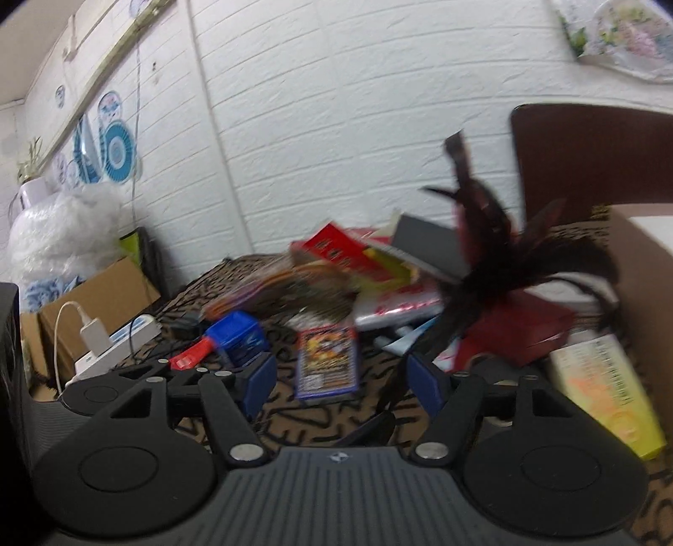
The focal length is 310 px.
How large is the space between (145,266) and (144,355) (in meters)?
0.474

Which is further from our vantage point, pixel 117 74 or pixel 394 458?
pixel 117 74

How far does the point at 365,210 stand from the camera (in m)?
0.625

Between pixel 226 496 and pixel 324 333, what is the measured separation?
28.1cm

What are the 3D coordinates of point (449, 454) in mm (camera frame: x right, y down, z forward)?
(22, 34, 55)

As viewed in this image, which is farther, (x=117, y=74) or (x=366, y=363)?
(x=117, y=74)

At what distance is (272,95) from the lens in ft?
1.820

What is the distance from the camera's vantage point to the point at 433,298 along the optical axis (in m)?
0.299

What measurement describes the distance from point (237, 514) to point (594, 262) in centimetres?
23.7

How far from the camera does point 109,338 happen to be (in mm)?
411

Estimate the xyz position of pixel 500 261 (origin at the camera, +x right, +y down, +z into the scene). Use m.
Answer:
(0.127, -0.022, 0.226)

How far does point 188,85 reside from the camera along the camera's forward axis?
22.83 inches

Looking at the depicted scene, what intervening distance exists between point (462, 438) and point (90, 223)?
92.8 centimetres

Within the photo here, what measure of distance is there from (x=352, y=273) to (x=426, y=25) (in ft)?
1.639

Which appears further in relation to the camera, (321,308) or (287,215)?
(287,215)

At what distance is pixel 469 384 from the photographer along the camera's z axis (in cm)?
8.6

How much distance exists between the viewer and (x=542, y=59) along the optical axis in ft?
1.185

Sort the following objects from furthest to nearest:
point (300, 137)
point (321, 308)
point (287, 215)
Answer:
point (287, 215), point (300, 137), point (321, 308)

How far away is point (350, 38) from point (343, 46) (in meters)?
0.023

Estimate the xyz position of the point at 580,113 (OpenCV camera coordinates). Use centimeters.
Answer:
(43.1, -31.5, 37.2)

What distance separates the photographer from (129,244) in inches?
31.45

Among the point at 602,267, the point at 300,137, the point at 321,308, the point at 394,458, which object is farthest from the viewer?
the point at 300,137

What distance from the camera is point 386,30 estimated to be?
42.9 cm
